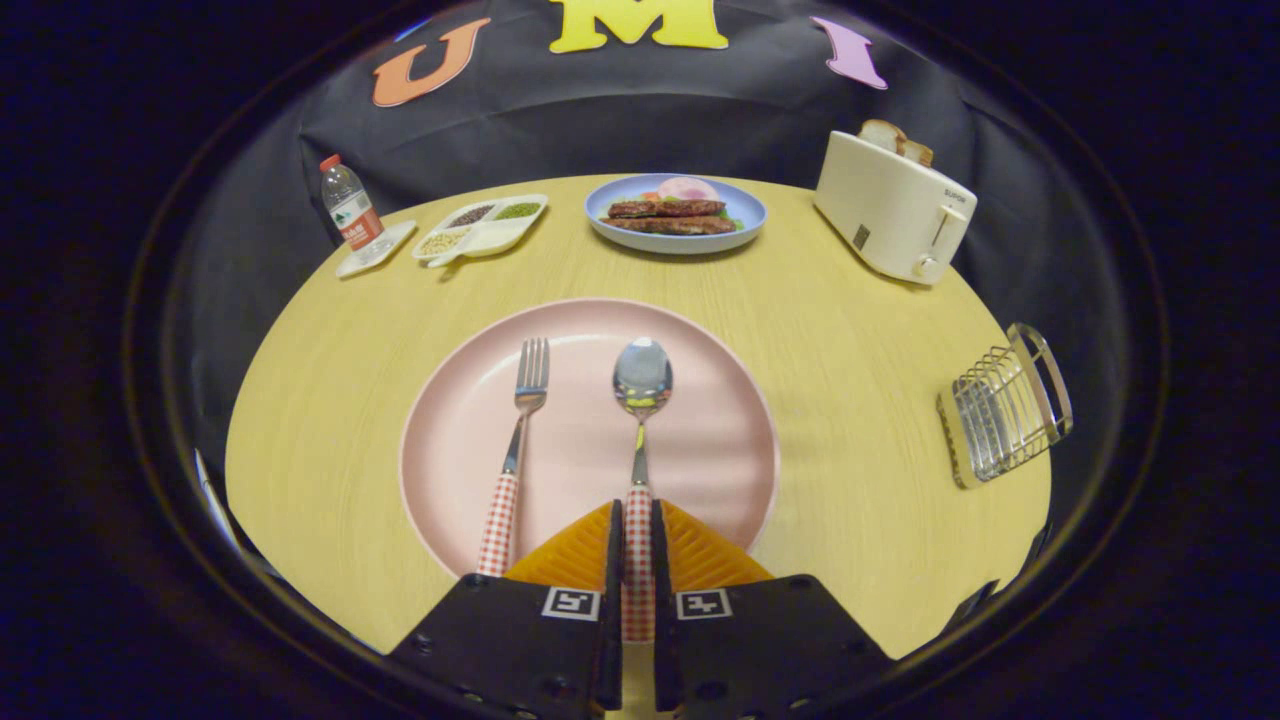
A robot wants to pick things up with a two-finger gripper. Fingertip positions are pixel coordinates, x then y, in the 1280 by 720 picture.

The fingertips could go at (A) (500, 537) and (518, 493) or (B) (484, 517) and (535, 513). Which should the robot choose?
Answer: B

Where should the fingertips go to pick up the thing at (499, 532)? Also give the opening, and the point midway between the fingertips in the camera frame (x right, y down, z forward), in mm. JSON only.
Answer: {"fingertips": [[485, 485], [543, 491]], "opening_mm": 34, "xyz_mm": [-70, 73, 145]}

